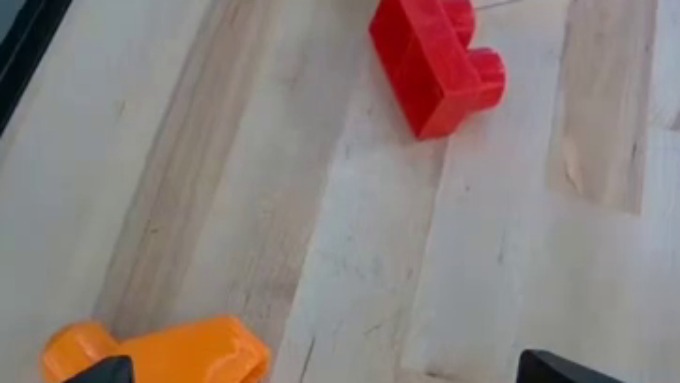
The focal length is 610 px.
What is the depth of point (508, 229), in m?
0.26
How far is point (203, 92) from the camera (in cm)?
27.7
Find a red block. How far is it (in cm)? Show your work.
Location: (446, 77)
Opposite edges: (387, 72), (475, 29)
Apparent size = sqrt((475 - 387)^2 + (72 - 29)^2) = 98 px
True size ≈ 4.2 cm
Depth = focal length * true size / apparent size = 610 * 4.2 / 98 = 26.1 cm
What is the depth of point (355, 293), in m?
0.25
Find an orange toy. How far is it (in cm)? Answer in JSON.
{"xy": [200, 361], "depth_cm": 20.2}
